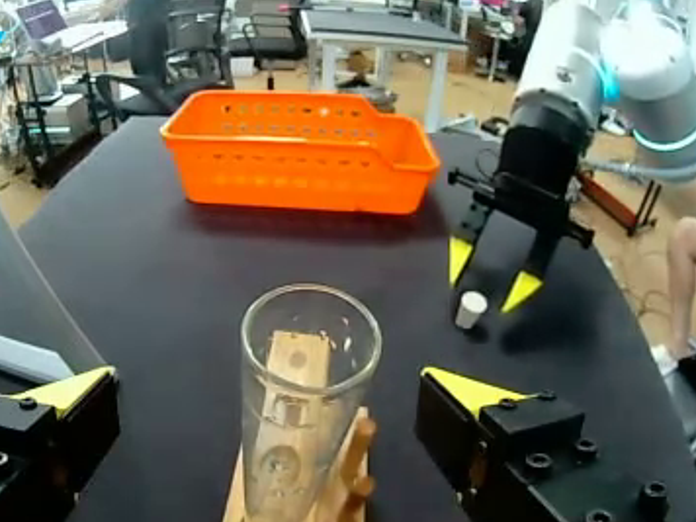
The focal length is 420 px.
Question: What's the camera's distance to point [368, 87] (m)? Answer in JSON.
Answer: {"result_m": 2.459}

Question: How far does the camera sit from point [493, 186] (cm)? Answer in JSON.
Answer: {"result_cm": 35.8}

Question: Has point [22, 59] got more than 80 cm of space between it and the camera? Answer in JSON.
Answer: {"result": true}

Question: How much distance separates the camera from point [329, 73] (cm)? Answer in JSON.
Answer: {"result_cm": 169.8}

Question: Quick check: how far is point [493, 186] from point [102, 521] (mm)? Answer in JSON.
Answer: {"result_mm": 395}

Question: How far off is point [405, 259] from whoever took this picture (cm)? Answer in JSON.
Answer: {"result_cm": 40.9}

